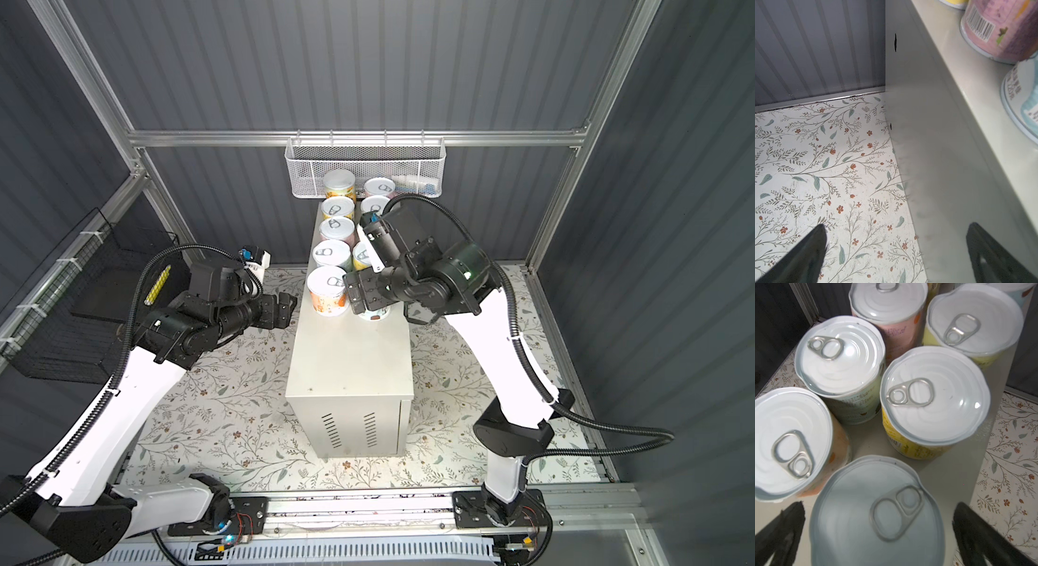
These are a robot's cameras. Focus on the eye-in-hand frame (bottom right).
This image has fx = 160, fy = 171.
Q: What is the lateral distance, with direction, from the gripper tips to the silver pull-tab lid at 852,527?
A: 14 mm to the left to line up with the silver pull-tab lid at 852,527.
